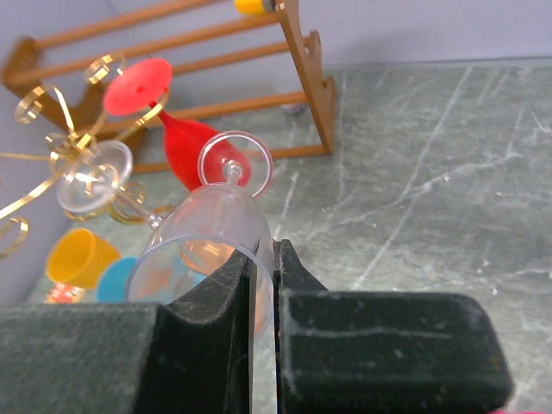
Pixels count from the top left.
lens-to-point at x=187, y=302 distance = 8 centimetres.
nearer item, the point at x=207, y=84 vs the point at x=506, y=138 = The point at x=506, y=138.
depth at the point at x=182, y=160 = 39 centimetres.
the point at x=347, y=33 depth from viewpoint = 69 centimetres.
